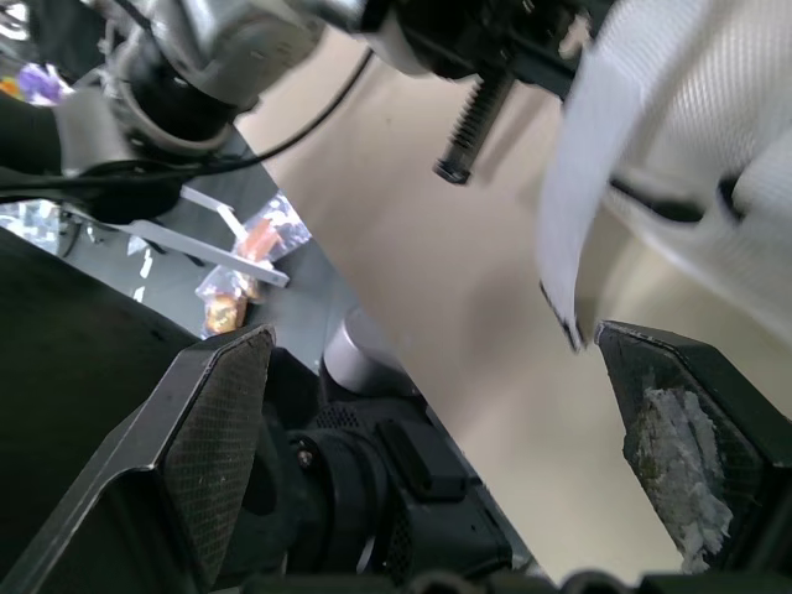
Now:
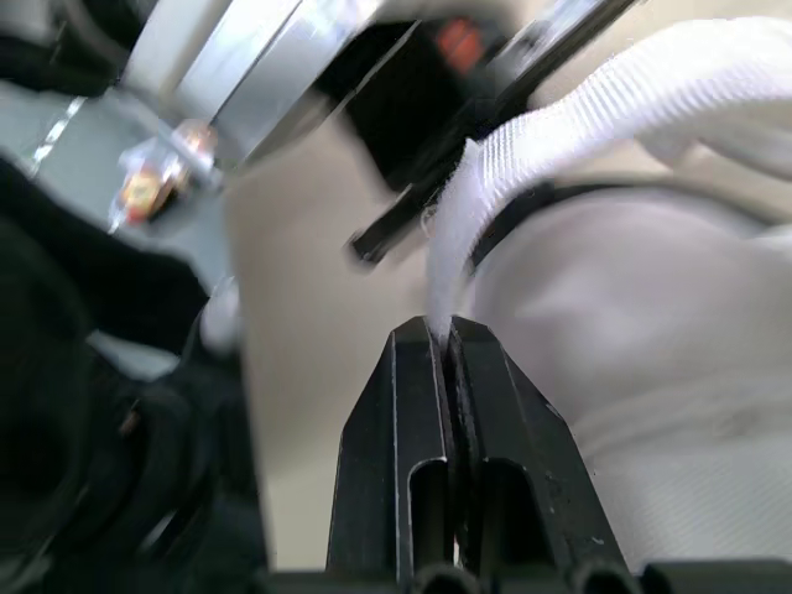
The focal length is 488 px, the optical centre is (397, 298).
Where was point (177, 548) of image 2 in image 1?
[392, 568]
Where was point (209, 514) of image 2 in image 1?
[409, 527]
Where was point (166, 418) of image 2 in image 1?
[334, 450]
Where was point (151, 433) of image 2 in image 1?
[327, 465]
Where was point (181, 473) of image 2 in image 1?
[367, 495]
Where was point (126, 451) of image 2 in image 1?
[312, 484]
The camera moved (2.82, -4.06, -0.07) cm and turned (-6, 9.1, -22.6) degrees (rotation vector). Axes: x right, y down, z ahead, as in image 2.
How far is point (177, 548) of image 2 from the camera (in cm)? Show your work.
Same point in image 1: (392, 568)
Lens distortion: small
Corrected for the turn = (392, 568) rotated by (6, -9.1, 22.6) degrees = (225, 476)
Parallax in y = 476 − 548 = -72 px
Pixels from centre = 476 − 298 = 178 px
Depth = (focal length × move down − pixels from centre × move ahead) ÷ parallax = (488 × (-4.06) − 178 × (-0.07)) ÷ (-72) = (-1981.28 − (-12.46)) ÷ (-72) = -1968.82 ÷ (-72) = 27.3 cm
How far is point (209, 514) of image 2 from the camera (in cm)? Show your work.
Same point in image 1: (409, 527)
Lens distortion: small
Corrected for the turn = (409, 527) rotated by (6, -9.1, 22.6) degrees = (256, 445)
Parallax in y = 445 − 514 = -69 px
Pixels from centre = 445 − 298 = 147 px
Depth = (focal length × move down − pixels from centre × move ahead) ÷ parallax = (488 × (-4.06) − 147 × (-0.07)) ÷ (-69) = (-1981.28 − (-10.29)) ÷ (-69) = -1970.99 ÷ (-69) = 28.6 cm
